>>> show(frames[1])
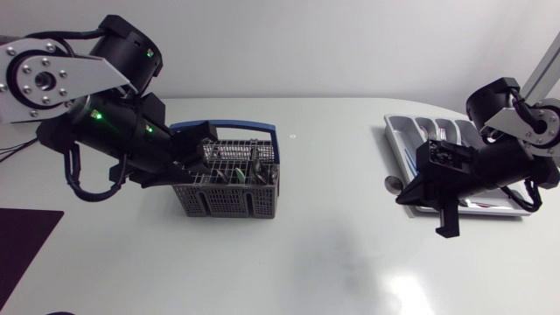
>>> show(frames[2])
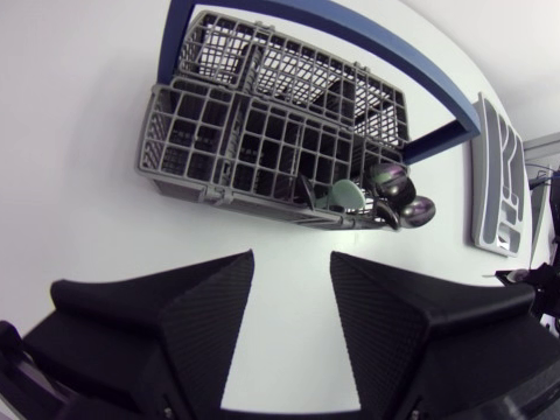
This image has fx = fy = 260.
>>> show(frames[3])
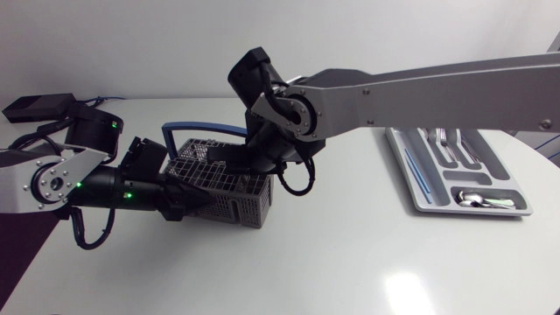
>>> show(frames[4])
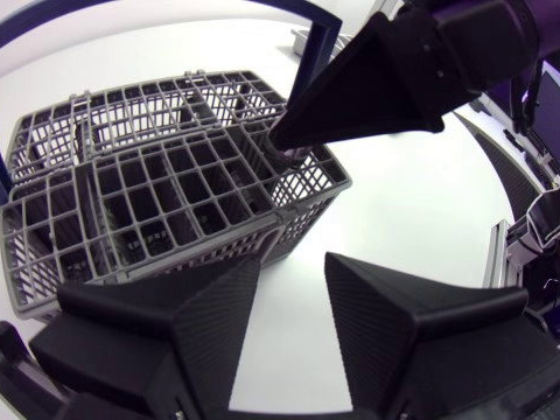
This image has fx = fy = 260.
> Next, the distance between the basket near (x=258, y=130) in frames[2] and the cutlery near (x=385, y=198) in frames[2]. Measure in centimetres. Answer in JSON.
{"value_cm": 11.2}
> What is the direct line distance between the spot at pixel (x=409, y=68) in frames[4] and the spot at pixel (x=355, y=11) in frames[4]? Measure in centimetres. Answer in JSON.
{"value_cm": 132.3}
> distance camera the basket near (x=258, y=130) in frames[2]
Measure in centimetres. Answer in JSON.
{"value_cm": 18.9}
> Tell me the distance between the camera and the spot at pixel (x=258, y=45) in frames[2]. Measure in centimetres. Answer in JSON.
{"value_cm": 18.0}
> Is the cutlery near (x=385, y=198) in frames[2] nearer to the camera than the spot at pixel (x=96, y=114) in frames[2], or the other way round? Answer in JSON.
{"value": "cutlery near (x=385, y=198) in frames[2]"}
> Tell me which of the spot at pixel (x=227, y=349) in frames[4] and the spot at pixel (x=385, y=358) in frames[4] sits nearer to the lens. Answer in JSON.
{"value": "spot at pixel (x=385, y=358) in frames[4]"}
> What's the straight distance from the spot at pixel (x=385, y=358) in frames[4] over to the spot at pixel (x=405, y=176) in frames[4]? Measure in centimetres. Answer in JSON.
{"value_cm": 42.0}
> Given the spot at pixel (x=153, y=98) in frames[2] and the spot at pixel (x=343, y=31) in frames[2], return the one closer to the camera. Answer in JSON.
{"value": "spot at pixel (x=343, y=31) in frames[2]"}
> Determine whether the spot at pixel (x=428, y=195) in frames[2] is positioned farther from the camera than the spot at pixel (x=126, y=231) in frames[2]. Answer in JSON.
{"value": true}
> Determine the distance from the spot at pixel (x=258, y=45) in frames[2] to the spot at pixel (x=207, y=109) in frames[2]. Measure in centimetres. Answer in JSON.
{"value_cm": 6.9}
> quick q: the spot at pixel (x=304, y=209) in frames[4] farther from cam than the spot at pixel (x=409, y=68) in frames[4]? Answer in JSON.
{"value": true}
